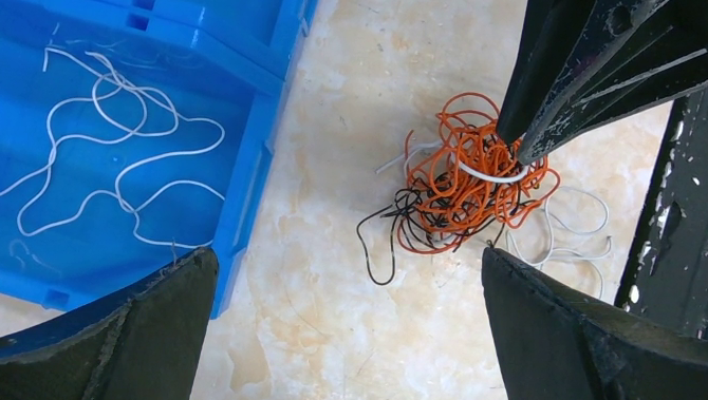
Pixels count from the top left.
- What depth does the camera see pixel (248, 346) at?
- It's about 13.0 inches away.
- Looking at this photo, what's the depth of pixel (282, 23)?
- Pixel (282, 23) sits about 11.0 inches away.
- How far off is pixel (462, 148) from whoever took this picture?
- Around 11.8 inches.
